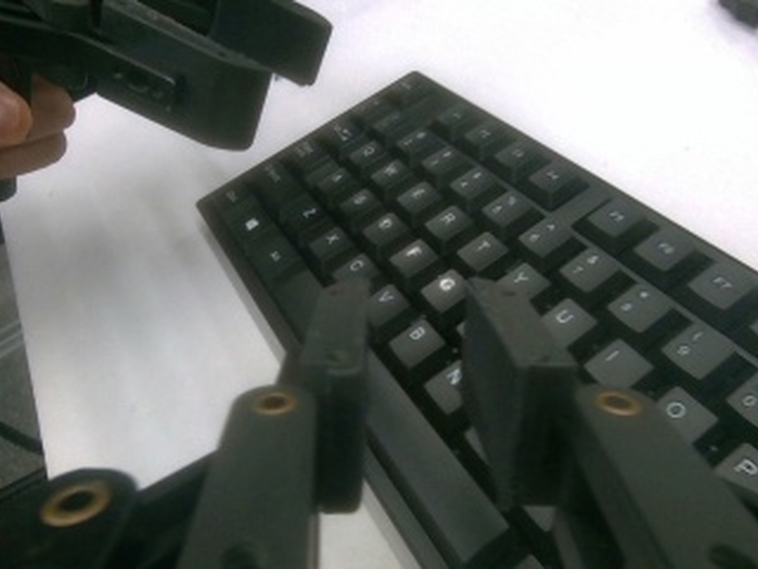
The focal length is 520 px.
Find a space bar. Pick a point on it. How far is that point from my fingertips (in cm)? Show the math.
Where the fingertips would meet: at (411, 314), depth: about 11.2 cm
Space bar: at (465, 525), depth: about 12.7 cm
Forward = object depth - fingertip depth = 12.7 - 11.2 = 1.5 cm
Right of the fingertips: about 1.5 cm
Down from the fingertips: about 5.3 cm
Straight-line distance = sqrt(forward^2 + right^2 + down^2) = sqrt(1.5^2 + 1.5^2 + 5.3^2) = 5.7 cm
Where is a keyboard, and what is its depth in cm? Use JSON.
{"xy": [415, 200], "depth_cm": 19.8}
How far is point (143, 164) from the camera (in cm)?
29.1
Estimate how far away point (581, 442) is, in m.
0.067
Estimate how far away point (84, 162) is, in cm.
30.7
